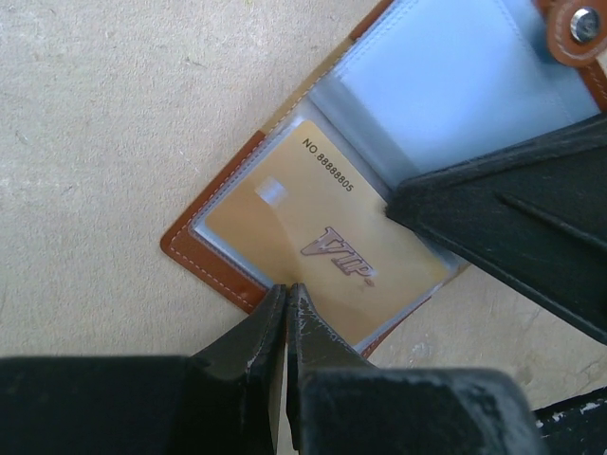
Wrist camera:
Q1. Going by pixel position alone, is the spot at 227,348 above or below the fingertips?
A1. below

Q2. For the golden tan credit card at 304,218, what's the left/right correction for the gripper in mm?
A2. 7 millimeters to the right

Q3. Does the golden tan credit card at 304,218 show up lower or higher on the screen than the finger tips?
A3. higher

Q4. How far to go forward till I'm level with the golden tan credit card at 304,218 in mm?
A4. ~17 millimeters

